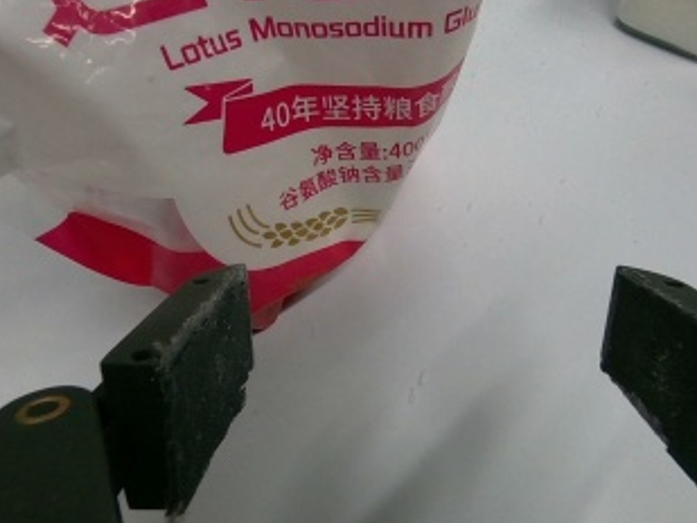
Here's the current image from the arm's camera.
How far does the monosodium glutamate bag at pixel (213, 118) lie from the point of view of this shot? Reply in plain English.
Depth: 9.1 cm.
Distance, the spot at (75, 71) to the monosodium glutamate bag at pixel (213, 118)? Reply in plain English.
I get 2.2 cm.
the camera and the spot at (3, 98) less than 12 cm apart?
yes
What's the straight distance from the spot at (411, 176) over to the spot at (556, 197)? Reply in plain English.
That's roughly 6.3 cm.
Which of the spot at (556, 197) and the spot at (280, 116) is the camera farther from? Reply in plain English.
The spot at (556, 197) is further.
